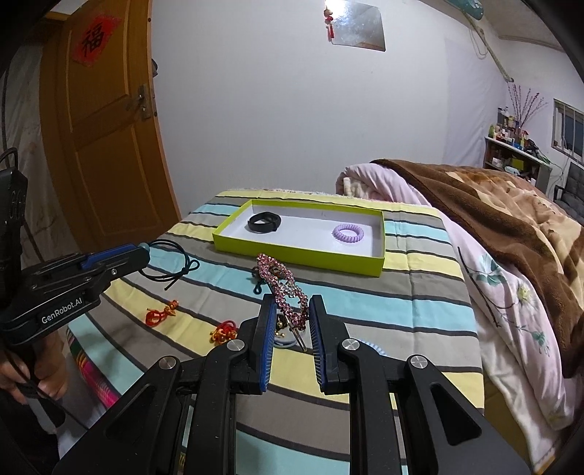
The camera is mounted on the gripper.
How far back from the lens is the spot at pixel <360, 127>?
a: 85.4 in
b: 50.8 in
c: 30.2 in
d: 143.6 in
b
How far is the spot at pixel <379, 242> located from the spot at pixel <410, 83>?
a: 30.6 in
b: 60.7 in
b
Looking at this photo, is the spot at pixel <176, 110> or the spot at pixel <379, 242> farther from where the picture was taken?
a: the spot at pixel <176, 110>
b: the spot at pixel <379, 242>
a
